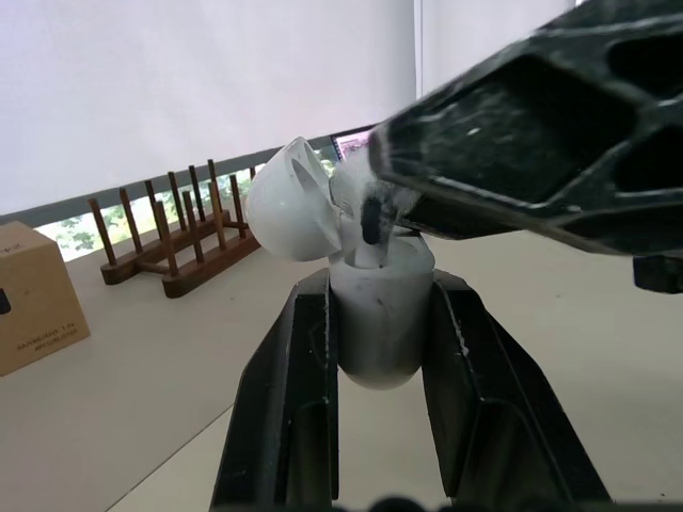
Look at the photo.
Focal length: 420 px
### Looking at this photo, what's the depth of pixel (379, 277)?
A. 14.5 cm B. 7.2 cm
B

### If I'm looking through this camera, how far away is the white earbud case seen at (376, 321)?
A. 7.6 cm B. 12.9 cm C. 4.5 cm D. 21.8 cm
A

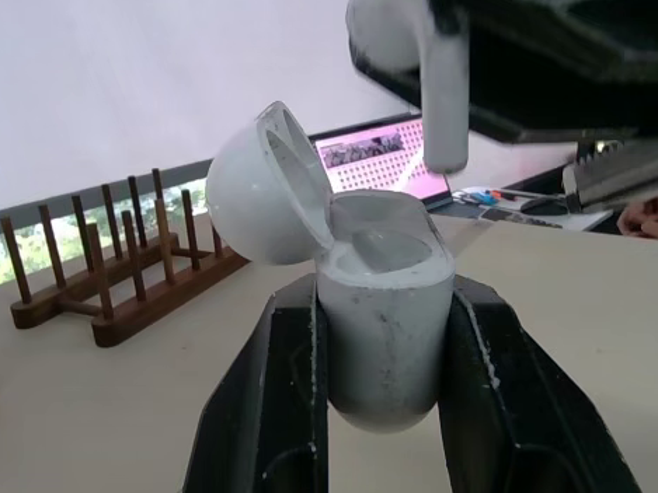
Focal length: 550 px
### Looking at this photo, what's the depth of the white earbud case seen at (385, 343)?
A. 7.5 cm B. 11.9 cm
A

### If I'm looking through this camera, how far away is pixel (350, 217)?
A. 5.8 cm B. 2.3 cm C. 3.6 cm D. 9.1 cm
D

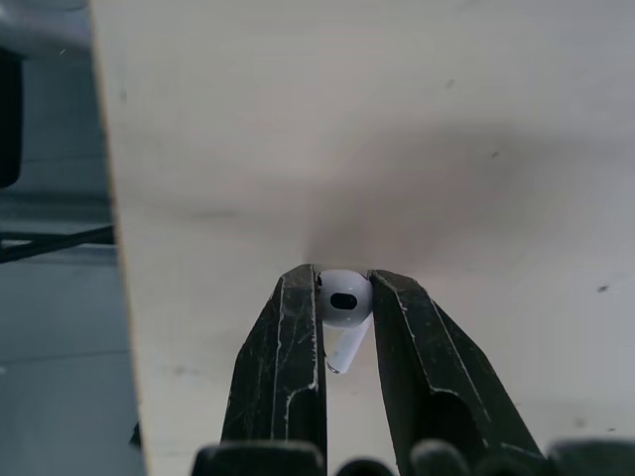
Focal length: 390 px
### Looking at this photo, what's the depth of the white earbud seen at (343, 302)?
A. 15.9 cm B. 9.5 cm
B

### If I'm looking through this camera, how far away is pixel (238, 95)?
A. 14.5 cm B. 8.8 cm
B

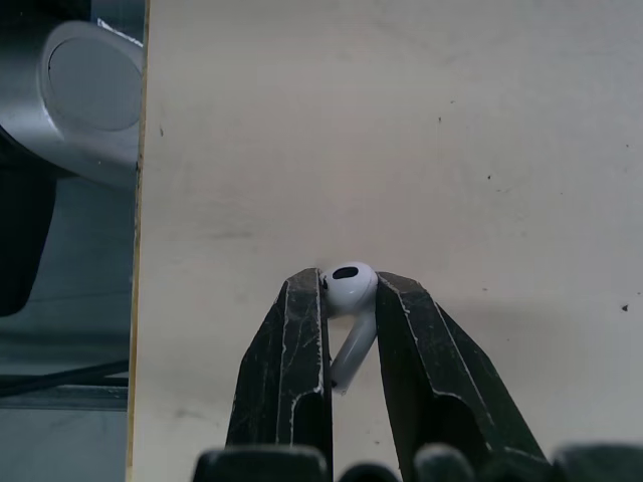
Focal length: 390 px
### Looking at this photo, what's the depth of pixel (376, 245)?
A. 4.5 cm B. 9.7 cm
B

### If I'm looking through this camera, how far away is the earbud seen at (349, 287)?
A. 4.8 cm B. 38.7 cm C. 19.2 cm D. 9.6 cm
D

